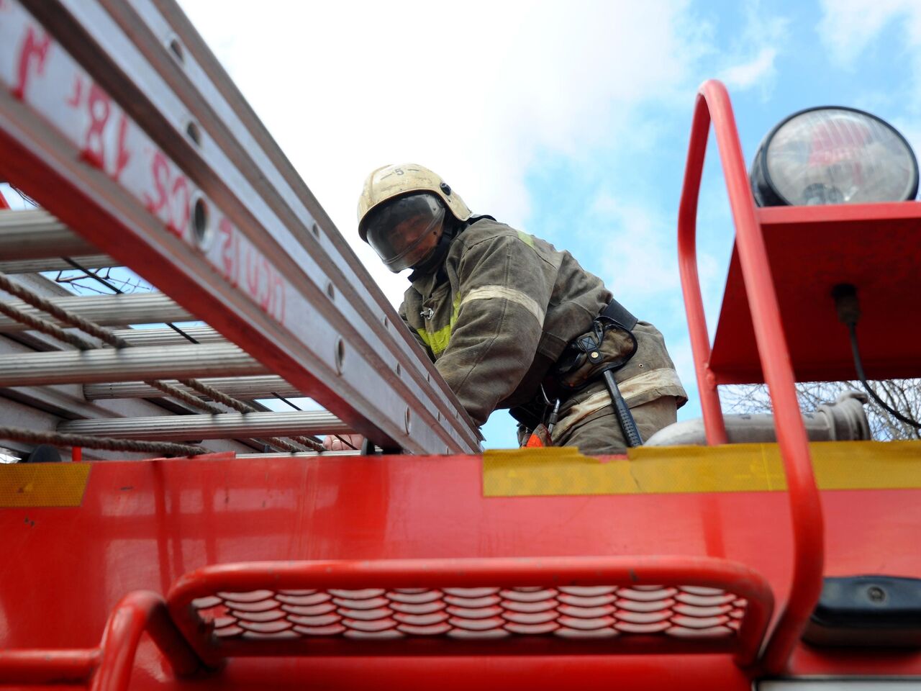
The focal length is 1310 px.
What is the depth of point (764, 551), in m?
1.723
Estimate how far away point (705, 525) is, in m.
1.748
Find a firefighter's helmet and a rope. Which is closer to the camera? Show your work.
Firefighter's helmet: at (405, 213), depth ~ 315.1 cm
Rope: at (240, 407), depth ~ 206.3 cm
Compare the depths: 206.3 < 315.1
Closer to the camera: rope
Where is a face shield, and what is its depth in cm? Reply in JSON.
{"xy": [405, 229], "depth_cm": 316.2}
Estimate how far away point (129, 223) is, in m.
1.437
